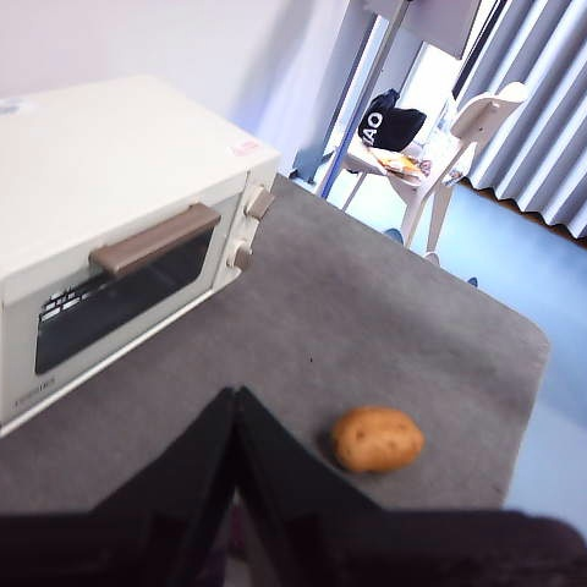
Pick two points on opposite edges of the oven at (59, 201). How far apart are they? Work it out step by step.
Real size ≈ 28.0 cm
Edges: (40, 93), (92, 375)
Apparent size = √((92 - 40)² + (375 - 93)²) = 287 px
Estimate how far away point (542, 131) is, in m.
2.881
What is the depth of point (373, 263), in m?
0.874
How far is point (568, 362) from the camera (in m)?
2.171
